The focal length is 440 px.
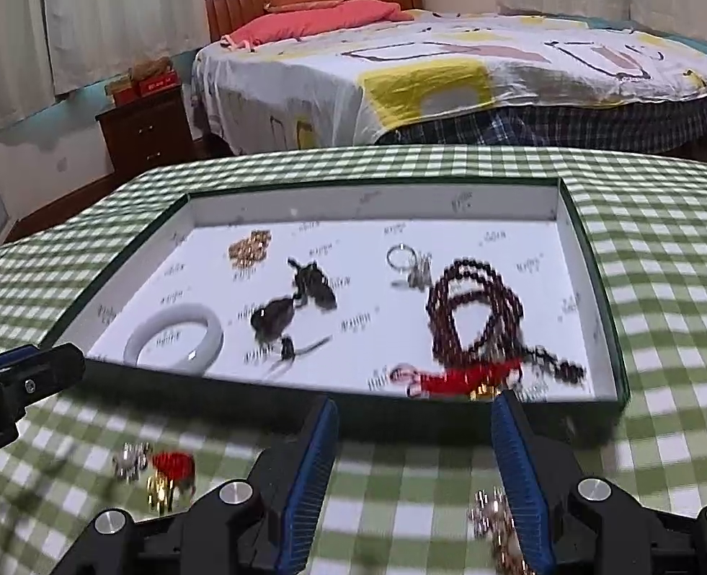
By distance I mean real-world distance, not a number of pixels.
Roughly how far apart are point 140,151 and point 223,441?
2217mm

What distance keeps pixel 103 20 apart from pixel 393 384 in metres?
2.553

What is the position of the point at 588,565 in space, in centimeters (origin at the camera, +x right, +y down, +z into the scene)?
(3.8, 4.8, 5.6)

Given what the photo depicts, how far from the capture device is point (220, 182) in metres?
0.551

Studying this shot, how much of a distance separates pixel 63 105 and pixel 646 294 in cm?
272.7

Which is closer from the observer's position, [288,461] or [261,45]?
[288,461]

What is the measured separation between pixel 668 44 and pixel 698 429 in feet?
5.050

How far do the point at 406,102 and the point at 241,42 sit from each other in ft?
5.492

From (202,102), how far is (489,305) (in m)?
2.257

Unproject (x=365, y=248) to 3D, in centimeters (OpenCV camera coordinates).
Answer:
(0.8, -2.8, 32.2)

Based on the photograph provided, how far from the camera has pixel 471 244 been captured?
0.304m

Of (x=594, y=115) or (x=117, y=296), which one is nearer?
(x=117, y=296)

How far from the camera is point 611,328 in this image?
172 millimetres

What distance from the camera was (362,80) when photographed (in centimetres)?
56.7

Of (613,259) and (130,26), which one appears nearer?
(613,259)

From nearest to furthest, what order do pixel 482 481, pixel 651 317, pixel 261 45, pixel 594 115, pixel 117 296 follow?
pixel 482 481
pixel 651 317
pixel 117 296
pixel 594 115
pixel 261 45

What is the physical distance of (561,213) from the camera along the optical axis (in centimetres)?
29.1

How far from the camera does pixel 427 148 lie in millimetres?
535

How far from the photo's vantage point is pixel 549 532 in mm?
64

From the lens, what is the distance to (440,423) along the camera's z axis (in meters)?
0.169

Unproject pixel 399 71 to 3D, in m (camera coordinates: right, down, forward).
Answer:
(0.058, -0.313, 0.585)

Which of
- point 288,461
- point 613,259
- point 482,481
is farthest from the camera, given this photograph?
point 613,259

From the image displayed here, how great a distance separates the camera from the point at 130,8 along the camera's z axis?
181.3cm
